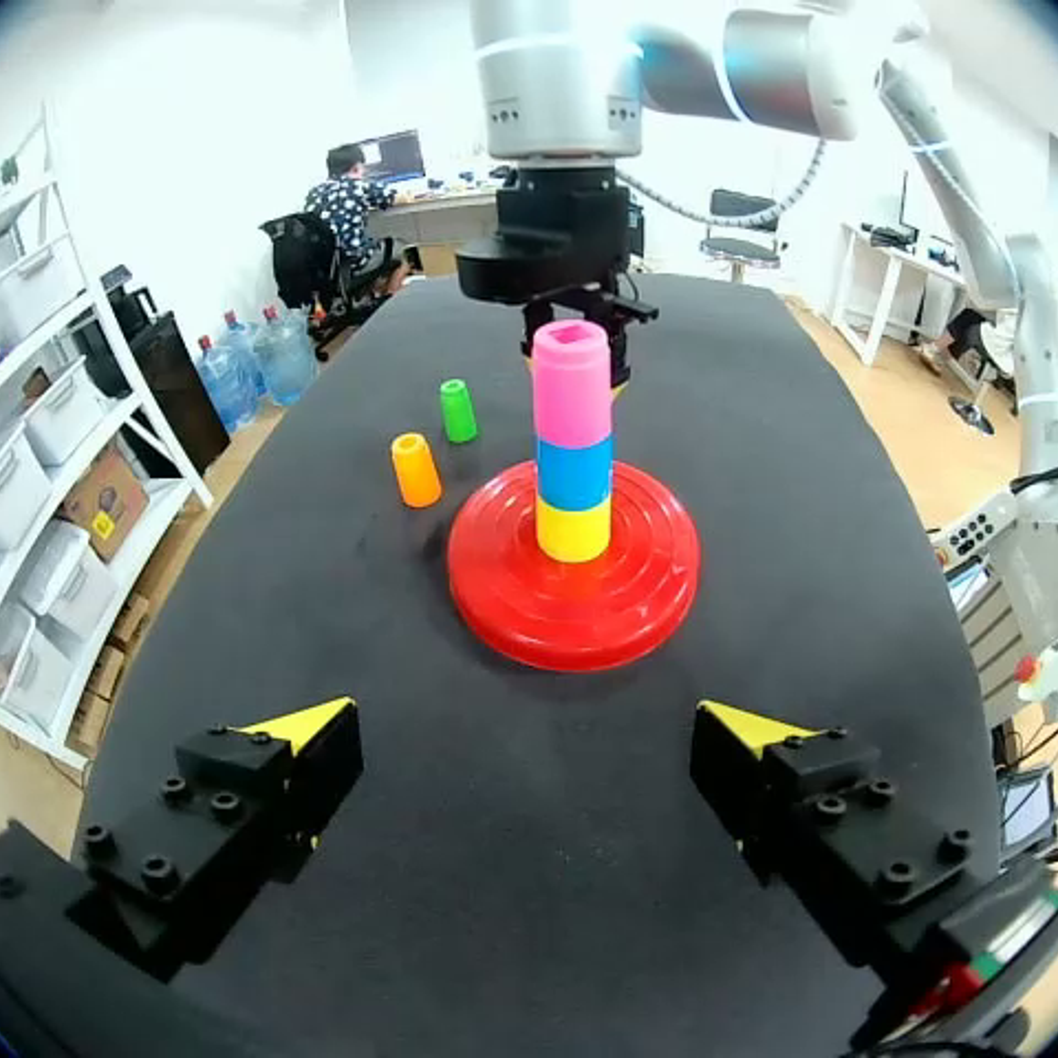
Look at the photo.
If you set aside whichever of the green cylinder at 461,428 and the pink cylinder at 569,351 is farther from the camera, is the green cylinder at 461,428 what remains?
no
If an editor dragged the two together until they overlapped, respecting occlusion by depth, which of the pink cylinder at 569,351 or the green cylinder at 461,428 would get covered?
the green cylinder
